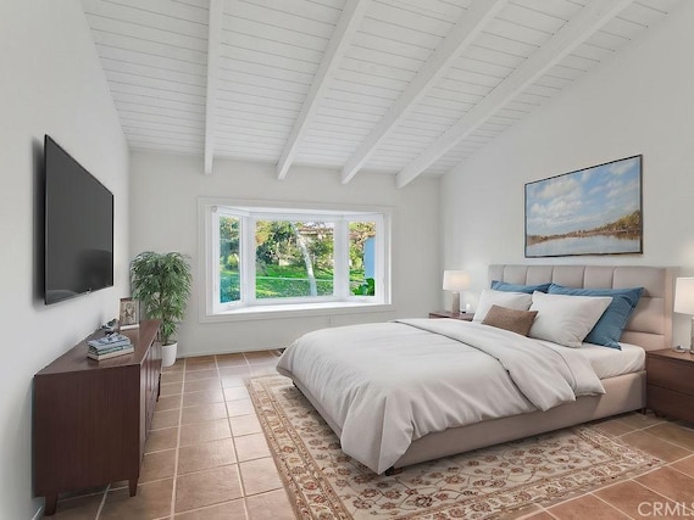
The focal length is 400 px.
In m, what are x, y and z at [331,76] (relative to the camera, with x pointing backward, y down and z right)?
(-3.18, -1.47, -0.12)

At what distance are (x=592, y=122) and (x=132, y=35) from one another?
3.92 metres

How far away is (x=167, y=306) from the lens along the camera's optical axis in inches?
171

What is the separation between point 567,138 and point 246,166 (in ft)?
12.0

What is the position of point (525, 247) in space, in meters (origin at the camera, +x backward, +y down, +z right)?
(-4.41, -0.14, 2.00)

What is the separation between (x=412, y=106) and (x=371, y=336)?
214 cm

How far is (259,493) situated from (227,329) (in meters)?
3.18

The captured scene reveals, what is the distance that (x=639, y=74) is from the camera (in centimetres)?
326

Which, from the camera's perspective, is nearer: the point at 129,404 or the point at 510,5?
the point at 129,404

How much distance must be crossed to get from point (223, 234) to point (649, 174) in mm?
4655

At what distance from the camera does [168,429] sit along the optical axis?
2835 millimetres

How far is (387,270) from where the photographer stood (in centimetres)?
589

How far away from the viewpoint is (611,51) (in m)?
3.43

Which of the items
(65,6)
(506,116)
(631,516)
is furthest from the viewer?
(506,116)

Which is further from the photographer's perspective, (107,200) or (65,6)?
(107,200)

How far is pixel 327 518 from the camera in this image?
72.7 inches

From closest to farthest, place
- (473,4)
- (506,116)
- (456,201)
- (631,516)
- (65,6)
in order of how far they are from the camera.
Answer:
(631,516) < (65,6) < (473,4) < (506,116) < (456,201)

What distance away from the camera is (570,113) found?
386 centimetres

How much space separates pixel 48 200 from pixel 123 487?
1525 mm

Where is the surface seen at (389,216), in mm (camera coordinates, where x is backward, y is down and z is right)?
(-5807, -644, 628)

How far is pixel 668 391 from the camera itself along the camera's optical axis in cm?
278

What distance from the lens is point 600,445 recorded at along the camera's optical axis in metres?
2.49

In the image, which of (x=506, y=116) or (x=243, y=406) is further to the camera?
(x=506, y=116)
